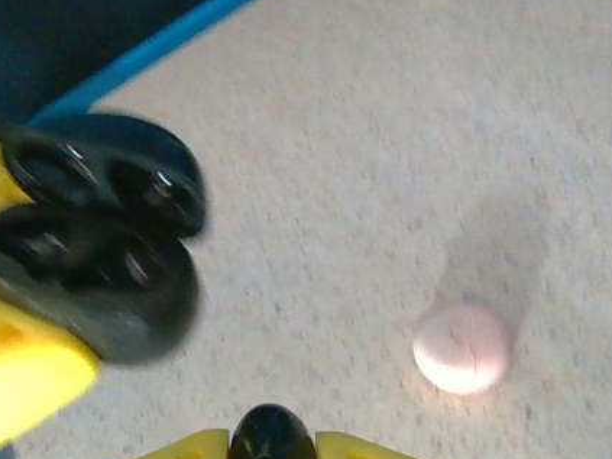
### What's the camera's distance to the spot at pixel x=38, y=175?
A) 5.2 cm B) 11.2 cm C) 24.1 cm
B

### Determine the distance from the spot at pixel x=604, y=442 to the spot at pixel x=38, y=175.
A) 7.6 cm B) 26.2 cm C) 48.6 cm D) 14.1 cm
B

### What distance separates the spot at pixel x=379, y=152 from the camera?
A) 23.8 cm B) 42.6 cm C) 13.2 cm D) 7.4 cm
B

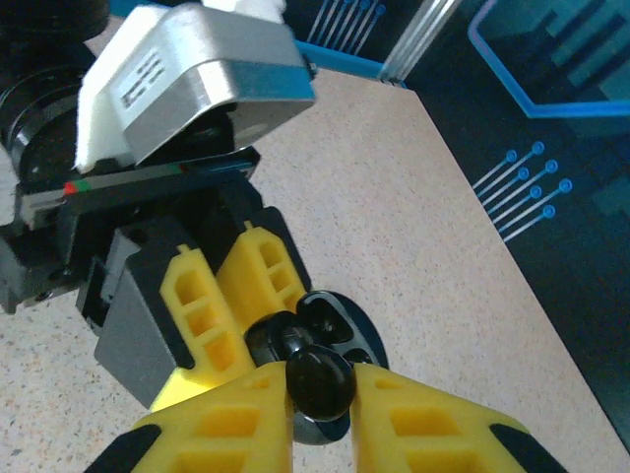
### What's the camera's distance to the spot at pixel x=94, y=249?
A) 12.7 cm B) 2.6 cm C) 4.5 cm D) 7.5 cm
A

### Determine the distance from the spot at pixel x=465, y=41 to the spot at pixel x=215, y=102.
A) 8.6 cm B) 36.8 cm C) 76.2 cm D) 17.8 cm
C

### What distance separates the spot at pixel x=574, y=281 from the camera?
A) 241.1 cm B) 115.4 cm C) 55.2 cm
C

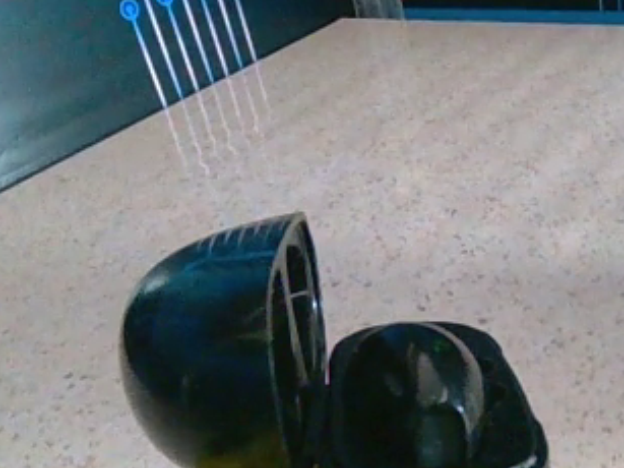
### What's the camera's distance to the spot at pixel x=145, y=9?
A) 131.6 cm B) 35.2 cm C) 68.0 cm
C

### Determine the distance from the spot at pixel x=145, y=9 to the spot at pixel x=131, y=287.
A) 16.5 cm B) 8.4 cm C) 32.4 cm
C

### What distance separates the spot at pixel x=185, y=96 from the camera?
A) 72.3 cm B) 35.2 cm C) 17.2 cm D) 8.4 cm
A

